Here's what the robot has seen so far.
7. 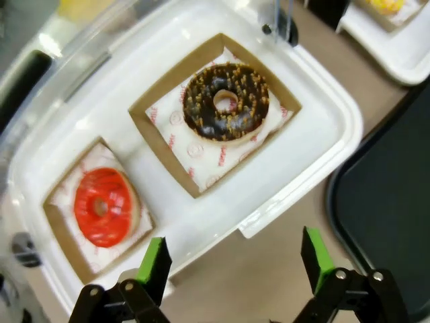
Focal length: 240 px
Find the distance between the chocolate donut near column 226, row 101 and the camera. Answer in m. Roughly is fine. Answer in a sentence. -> From where the picture was taken, the chocolate donut near column 226, row 101 is about 0.26 meters away.
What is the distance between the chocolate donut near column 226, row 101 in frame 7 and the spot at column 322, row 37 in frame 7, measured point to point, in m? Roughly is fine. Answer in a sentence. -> The segment joining the chocolate donut near column 226, row 101 in frame 7 and the spot at column 322, row 37 in frame 7 has a length of 0.16 meters.
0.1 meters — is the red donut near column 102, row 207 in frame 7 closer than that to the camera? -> no
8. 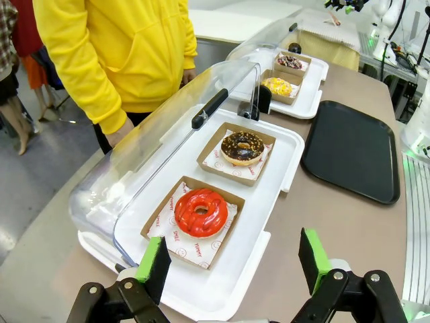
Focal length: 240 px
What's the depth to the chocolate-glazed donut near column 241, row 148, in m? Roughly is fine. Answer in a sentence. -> Judging by eye, the chocolate-glazed donut near column 241, row 148 is 0.52 meters from the camera.
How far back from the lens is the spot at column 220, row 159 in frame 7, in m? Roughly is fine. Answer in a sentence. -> Along the camera's viewing axis, the spot at column 220, row 159 in frame 7 is 0.27 meters out.
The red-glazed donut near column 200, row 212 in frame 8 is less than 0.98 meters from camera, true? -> yes
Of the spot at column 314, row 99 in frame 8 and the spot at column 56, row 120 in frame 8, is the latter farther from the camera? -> yes
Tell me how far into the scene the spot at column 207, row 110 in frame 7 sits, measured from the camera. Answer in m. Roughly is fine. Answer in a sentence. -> Relative to the camera, the spot at column 207, row 110 in frame 7 sits at a depth of 0.24 meters.
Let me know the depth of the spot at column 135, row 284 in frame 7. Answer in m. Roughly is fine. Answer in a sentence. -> The distance from the camera to the spot at column 135, row 284 in frame 7 is 0.10 meters.
